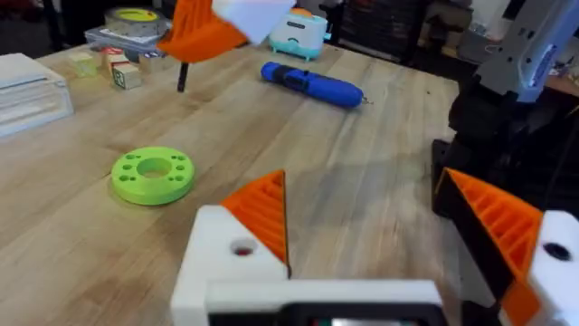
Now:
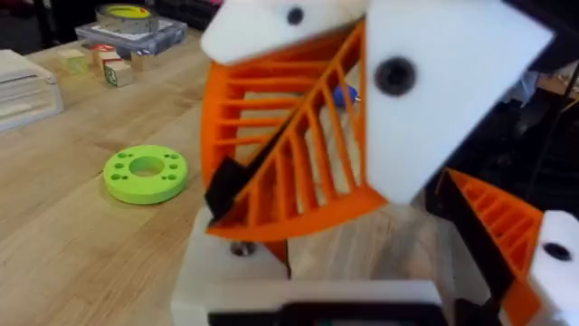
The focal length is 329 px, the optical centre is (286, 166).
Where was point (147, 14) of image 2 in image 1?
[155, 17]
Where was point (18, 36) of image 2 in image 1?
[29, 40]
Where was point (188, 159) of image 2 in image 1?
[195, 160]
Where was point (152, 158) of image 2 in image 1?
[159, 159]
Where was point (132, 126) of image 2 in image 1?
[140, 128]
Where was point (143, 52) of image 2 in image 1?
[150, 55]
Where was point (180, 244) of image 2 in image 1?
[187, 245]
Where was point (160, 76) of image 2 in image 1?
[167, 78]
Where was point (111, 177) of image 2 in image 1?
[119, 179]
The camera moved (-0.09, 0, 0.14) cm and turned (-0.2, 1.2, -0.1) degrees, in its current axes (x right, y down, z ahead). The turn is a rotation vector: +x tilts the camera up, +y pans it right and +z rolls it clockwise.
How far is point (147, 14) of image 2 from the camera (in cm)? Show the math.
Same point in image 1: (155, 17)
Lens distortion: small
Corrected for the turn = (155, 17) rotated by (0.2, -1.2, 0.1) degrees = (147, 14)
Shift in x = 147 - 147 = 0 px, too small to triangulate
Estimated depth ~ 67.1 cm
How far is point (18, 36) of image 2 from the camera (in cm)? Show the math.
Same point in image 1: (29, 40)
Lens distortion: small
Corrected for the turn = (29, 40) rotated by (0.2, -1.2, 0.1) degrees = (18, 36)
Shift in x = 18 - 18 = 0 px, too small to triangulate
Estimated depth ~ 247.3 cm
